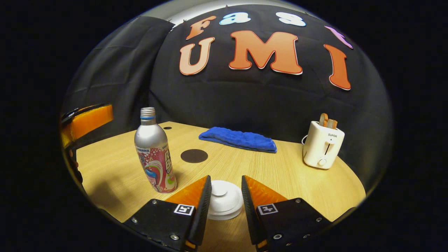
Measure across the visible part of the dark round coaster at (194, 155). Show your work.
Actual size ≈ 10.2 cm
Opposite edges: (180, 156), (208, 156)
Apparent size = 208 − 180 = 28 px
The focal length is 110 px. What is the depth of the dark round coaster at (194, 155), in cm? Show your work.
Distance from the camera = focal length × actual size / apparent size = 110 × 10.2 / 28 = 40.1 cm
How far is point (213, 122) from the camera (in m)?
0.708
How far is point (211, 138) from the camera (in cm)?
54.4
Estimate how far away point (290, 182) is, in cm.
24.4
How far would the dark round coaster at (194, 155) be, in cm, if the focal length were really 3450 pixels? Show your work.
Distance from the camera = focal length × actual size / apparent size = 3450 × 10.2 / 28 = 1256.8 cm
